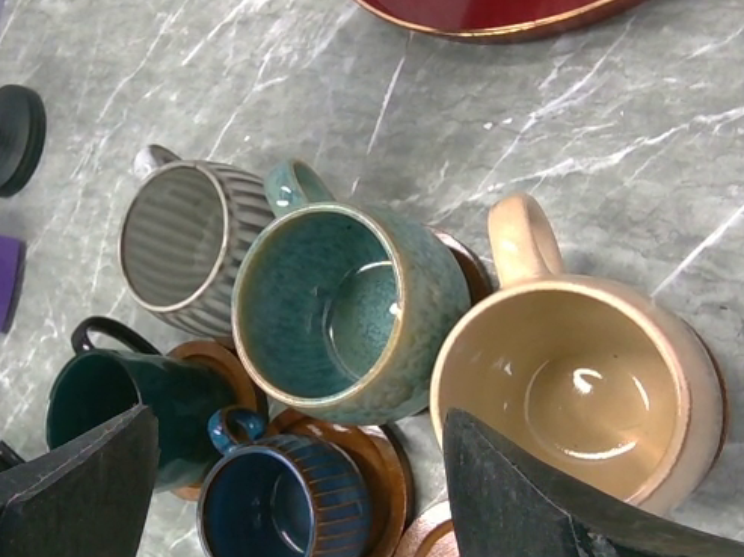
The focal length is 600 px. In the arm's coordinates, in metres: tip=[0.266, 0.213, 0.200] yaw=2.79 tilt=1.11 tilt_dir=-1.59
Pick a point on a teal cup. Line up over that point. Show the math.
Teal cup: pixel (350, 296)
Going straight down, the gripper lands at: (516, 425)
Error right in the picture ~ -0.083 m
Error up in the picture ~ 0.073 m
Picture right, in the arm's axes = (cos(yaw), sin(yaw)) = (cos(2.79), sin(2.79)) = (-0.939, 0.344)
Picture up, in the arm's axes = (-sin(yaw), cos(yaw)) = (-0.344, -0.939)
Move = error right * picture right + error up * picture up = -0.083 * (-0.939, 0.344) + 0.073 * (-0.344, -0.939) = (0.053, -0.097) m
Goal = tip + move = (0.266, 0.213) + (0.053, -0.097) = (0.319, 0.116) m
Length of the move = sqrt(0.053**2 + (-0.097)**2) = 0.111 m
Lined up before the move (within 0.02 m)? 0.111 >= 0.02, so no
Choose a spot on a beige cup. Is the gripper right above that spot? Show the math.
Beige cup: pixel (599, 381)
Going straight down, the gripper lands at: (516, 425)
Error right in the picture ~ 0.043 m
Error up in the picture ~ 0.020 m
Picture right, in the arm's axes = (cos(yaw), sin(yaw)) = (cos(2.79), sin(2.79)) = (-0.939, 0.344)
Picture up, in the arm's axes = (-sin(yaw), cos(yaw)) = (-0.344, -0.939)
Move = error right * picture right + error up * picture up = 0.043 * (-0.939, 0.344) + 0.020 * (-0.344, -0.939) = (-0.047, -0.004) m
Goal = tip + move = (0.266, 0.213) + (-0.047, -0.004) = (0.219, 0.209) m
Length of the move = sqrt((-0.047)**2 + (-0.004)**2) = 0.047 m
Lined up (within 0.02 m)? 0.047 >= 0.02, so no
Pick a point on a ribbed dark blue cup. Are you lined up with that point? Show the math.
Ribbed dark blue cup: pixel (284, 504)
Going straight down, the gripper lands at: (516, 425)
Error right in the picture ~ -0.135 m
Error up in the picture ~ -0.047 m
Picture right, in the arm's axes = (cos(yaw), sin(yaw)) = (cos(2.79), sin(2.79)) = (-0.939, 0.344)
Picture up, in the arm's axes = (-sin(yaw), cos(yaw)) = (-0.344, -0.939)
Move = error right * picture right + error up * picture up = -0.135 * (-0.939, 0.344) + (-0.047) * (-0.344, -0.939) = (0.143, -0.002) m
Goal = tip + move = (0.266, 0.213) + (0.143, -0.002) = (0.409, 0.211) m
Length of the move = sqrt(0.143**2 + (-0.002)**2) = 0.143 m
Lined up (within 0.02 m)? 0.143 >= 0.02, so no
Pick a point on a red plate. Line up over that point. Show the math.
Red plate: pixel (465, 14)
Going straight down, the gripper lands at: (516, 425)
Error right in the picture ~ -0.013 m
Error up in the picture ~ 0.227 m
Picture right, in the arm's axes = (cos(yaw), sin(yaw)) = (cos(2.79), sin(2.79)) = (-0.939, 0.344)
Picture up, in the arm's axes = (-sin(yaw), cos(yaw)) = (-0.344, -0.939)
Move = error right * picture right + error up * picture up = -0.013 * (-0.939, 0.344) + 0.227 * (-0.344, -0.939) = (-0.066, -0.218) m
Goal = tip + move = (0.266, 0.213) + (-0.066, -0.218) = (0.200, -0.005) m
Length of the move = sqrt((-0.066)**2 + (-0.218)**2) = 0.228 m
Lined up before the move (within 0.02 m)? 0.228 >= 0.02, so no
